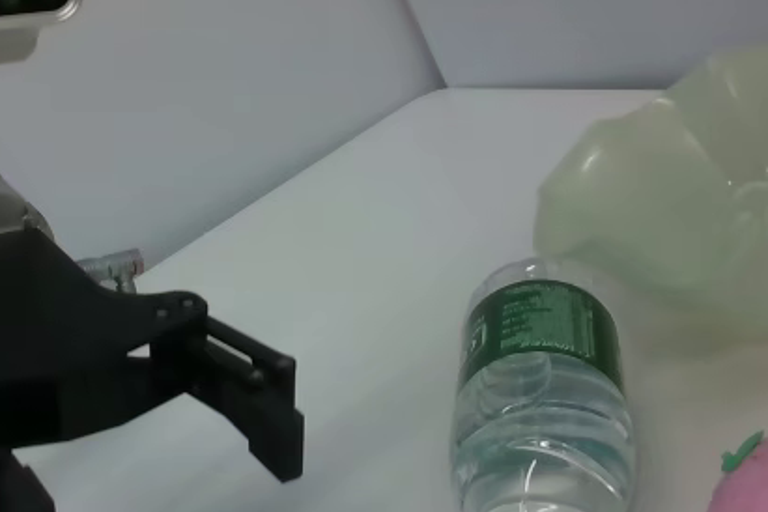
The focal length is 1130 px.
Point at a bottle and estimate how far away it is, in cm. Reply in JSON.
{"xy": [542, 453], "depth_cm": 34.8}
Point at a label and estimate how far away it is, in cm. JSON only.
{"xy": [529, 316], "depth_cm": 40.6}
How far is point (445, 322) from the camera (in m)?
0.566
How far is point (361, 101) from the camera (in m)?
0.919
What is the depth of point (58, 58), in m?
0.820
